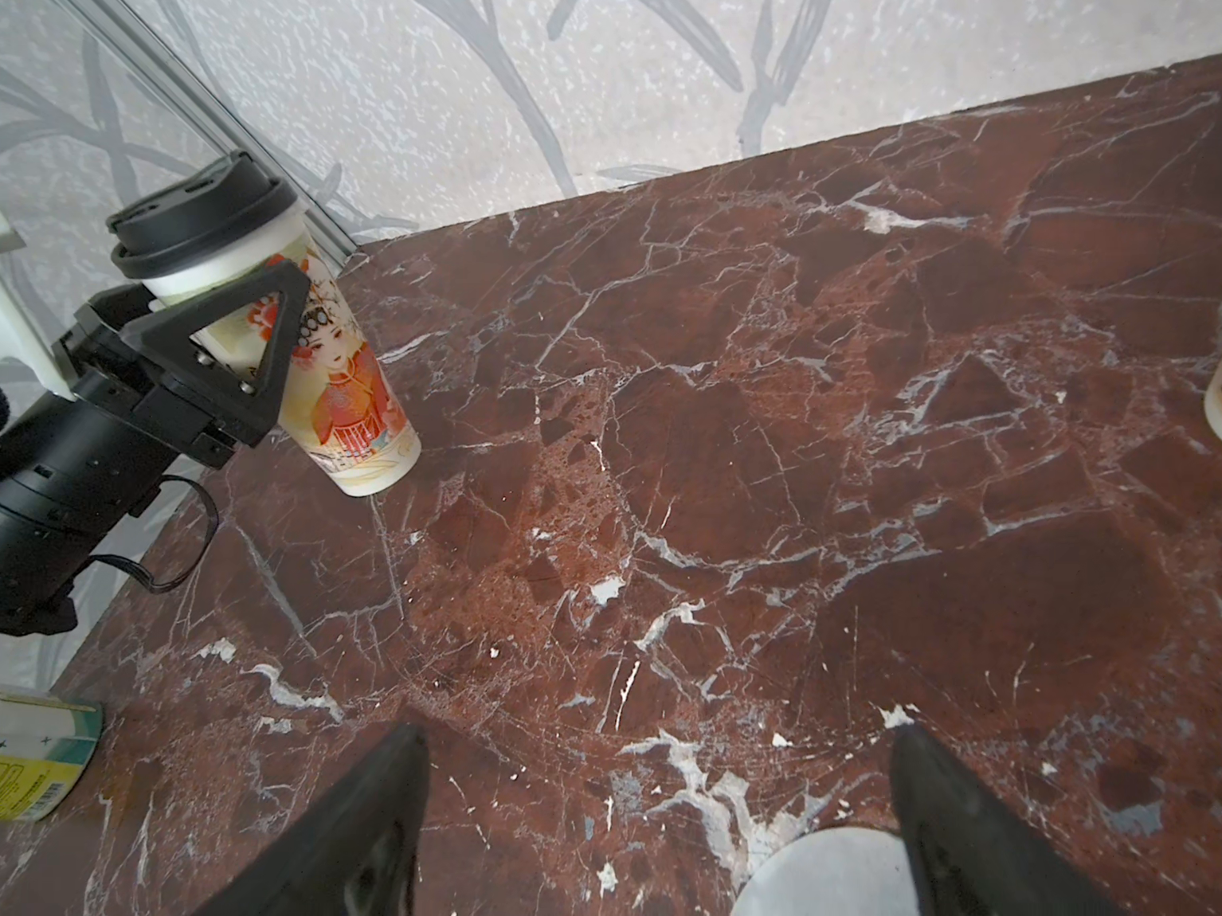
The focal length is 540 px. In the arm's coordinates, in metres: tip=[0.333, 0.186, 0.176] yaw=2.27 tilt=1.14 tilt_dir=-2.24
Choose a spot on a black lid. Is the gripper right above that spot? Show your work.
Black lid: at (174, 227)
Spot straight below the gripper: (824, 816)
Offset right in the image: about -0.225 m
Offset up in the image: about 0.208 m
Image right, in the arm's axes = (cos(yaw), sin(yaw)) = (cos(2.27), sin(2.27)) = (-0.644, 0.765)
Image up, in the arm's axes = (-sin(yaw), cos(yaw)) = (-0.765, -0.644)
Move = offset right * image right + offset up * image up = -0.225 * (-0.644, 0.765) + 0.208 * (-0.765, -0.644) = (-0.014, -0.306) m
Goal = tip + move = (0.333, 0.186) + (-0.014, -0.306) = (0.319, -0.120) m
Length of the move = sqrt((-0.014)^2 + (-0.306)^2) = 0.306 m
Lined up (within 0.02 m)? 0.306 >= 0.02, so no
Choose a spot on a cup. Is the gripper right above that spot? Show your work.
Cup: at (222, 224)
Spot straight below the gripper: (824, 816)
Offset right in the image: about -0.212 m
Offset up in the image: about 0.217 m
Image right, in the arm's axes = (cos(yaw), sin(yaw)) = (cos(2.27), sin(2.27)) = (-0.644, 0.765)
Image up, in the arm's axes = (-sin(yaw), cos(yaw)) = (-0.765, -0.644)
Move = offset right * image right + offset up * image up = -0.212 * (-0.644, 0.765) + 0.217 * (-0.765, -0.644) = (-0.029, -0.302) m
Goal = tip + move = (0.333, 0.186) + (-0.029, -0.302) = (0.304, -0.116) m
Length of the move = sqrt((-0.029)^2 + (-0.302)^2) = 0.303 m
Lined up (within 0.02 m)? 0.303 >= 0.02, so no
